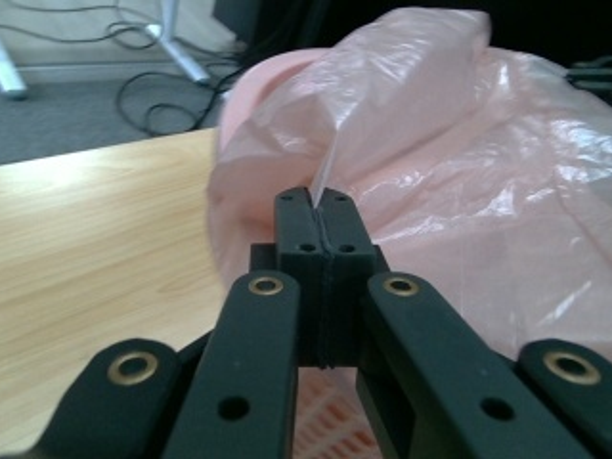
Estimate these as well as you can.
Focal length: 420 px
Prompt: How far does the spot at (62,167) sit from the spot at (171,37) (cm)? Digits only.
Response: 172.0

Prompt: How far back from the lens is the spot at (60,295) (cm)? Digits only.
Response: 34.6

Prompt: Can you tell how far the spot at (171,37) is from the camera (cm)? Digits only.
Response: 190.2

